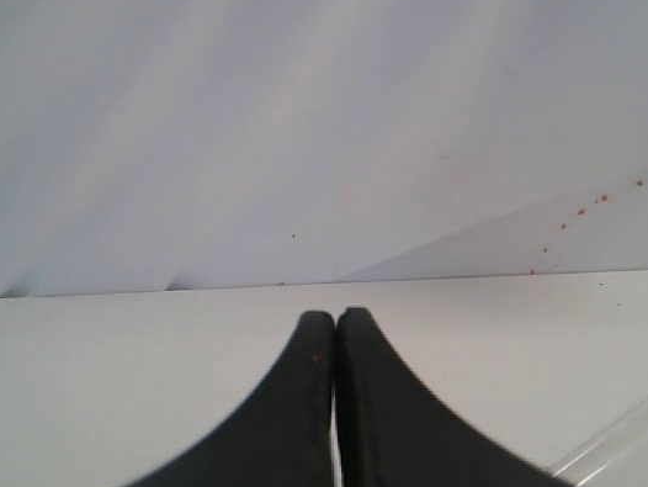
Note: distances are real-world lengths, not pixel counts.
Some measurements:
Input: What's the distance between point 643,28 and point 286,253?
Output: 440 mm.
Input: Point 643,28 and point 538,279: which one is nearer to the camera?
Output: Point 643,28.
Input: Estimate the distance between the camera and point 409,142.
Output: 655 mm.
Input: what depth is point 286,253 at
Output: 718 mm.
